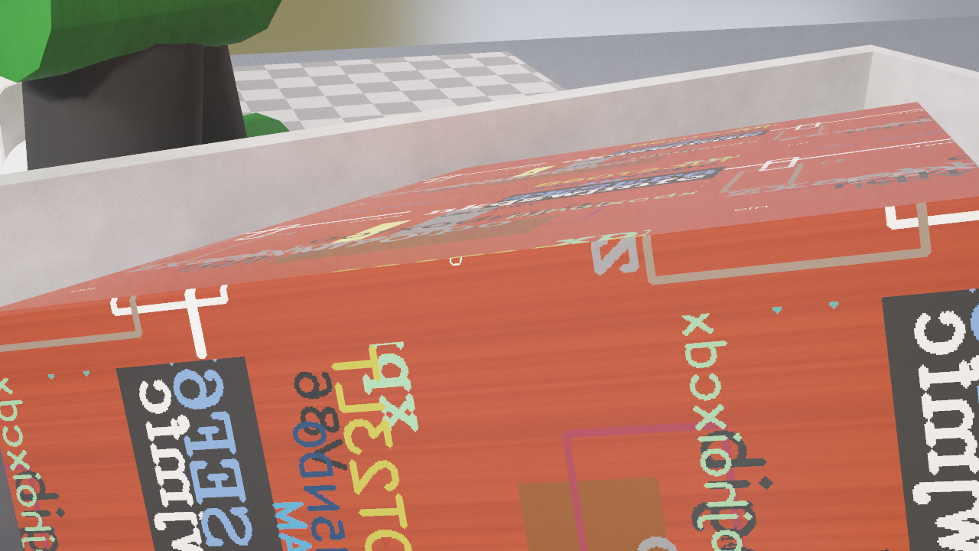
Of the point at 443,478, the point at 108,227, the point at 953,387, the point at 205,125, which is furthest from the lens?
the point at 205,125

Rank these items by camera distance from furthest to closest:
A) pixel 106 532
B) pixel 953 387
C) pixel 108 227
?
pixel 108 227, pixel 106 532, pixel 953 387

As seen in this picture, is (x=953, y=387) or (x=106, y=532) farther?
(x=106, y=532)

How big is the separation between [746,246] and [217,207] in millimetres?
322

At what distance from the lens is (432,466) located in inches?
8.08

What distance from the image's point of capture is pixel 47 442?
0.232 metres

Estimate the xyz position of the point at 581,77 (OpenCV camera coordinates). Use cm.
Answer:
(36.5, -78.3, 447.9)

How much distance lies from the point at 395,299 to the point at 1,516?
33.0cm

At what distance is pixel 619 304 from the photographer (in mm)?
189

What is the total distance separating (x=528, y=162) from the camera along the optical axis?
1.556 feet

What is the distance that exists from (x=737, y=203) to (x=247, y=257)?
11.3 cm

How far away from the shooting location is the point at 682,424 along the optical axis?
189 millimetres

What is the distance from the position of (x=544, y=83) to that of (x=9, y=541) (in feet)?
3.470

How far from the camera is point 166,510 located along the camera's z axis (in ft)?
0.741

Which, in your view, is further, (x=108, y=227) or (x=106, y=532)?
(x=108, y=227)

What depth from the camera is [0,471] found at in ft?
1.486

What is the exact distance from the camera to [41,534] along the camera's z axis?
0.237m

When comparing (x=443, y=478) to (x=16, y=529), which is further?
(x=16, y=529)

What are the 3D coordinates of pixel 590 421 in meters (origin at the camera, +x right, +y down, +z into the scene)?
(0.017, 0.025, 0.194)

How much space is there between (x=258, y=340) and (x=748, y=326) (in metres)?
0.090

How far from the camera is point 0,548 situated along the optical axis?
465 mm

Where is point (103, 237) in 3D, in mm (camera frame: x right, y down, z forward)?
(-151, -15, 441)

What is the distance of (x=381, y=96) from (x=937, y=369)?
1.220m
